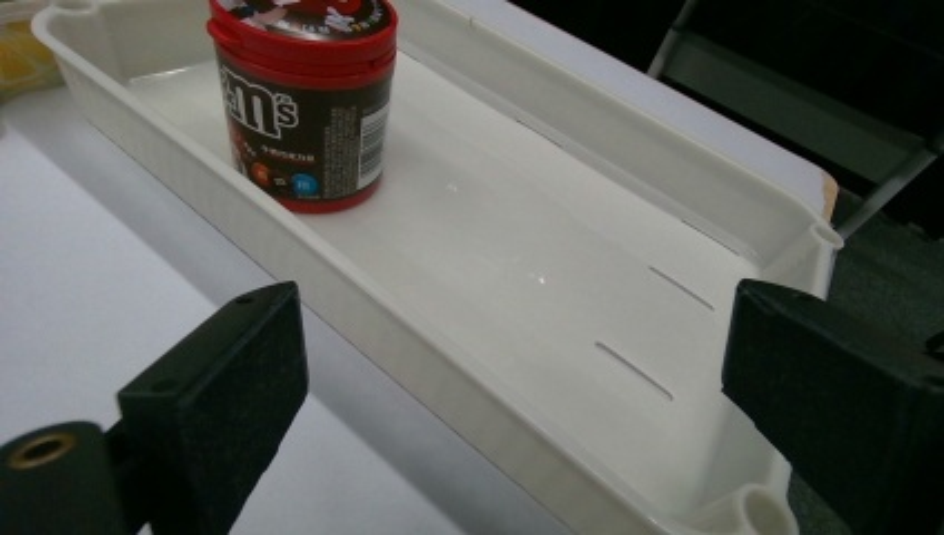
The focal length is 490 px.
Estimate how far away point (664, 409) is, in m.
0.187
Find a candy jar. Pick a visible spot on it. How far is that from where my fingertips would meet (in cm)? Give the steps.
Where the fingertips would meet: at (509, 295), depth ≈ 11.2 cm
Candy jar: at (303, 101), depth ≈ 16.7 cm
Forward = object depth − fingertip depth = 16.7 − 11.2 = 5.5 cm
Right of the fingertips ≈ -6.7 cm
Down from the fingertips ≈ -6.4 cm
Distance = √(forward² + right² + down²) = √(5.5² + (-6.7)² + (-6.4)²) = 10.8 cm
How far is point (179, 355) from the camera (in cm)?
6.5
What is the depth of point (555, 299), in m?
0.210
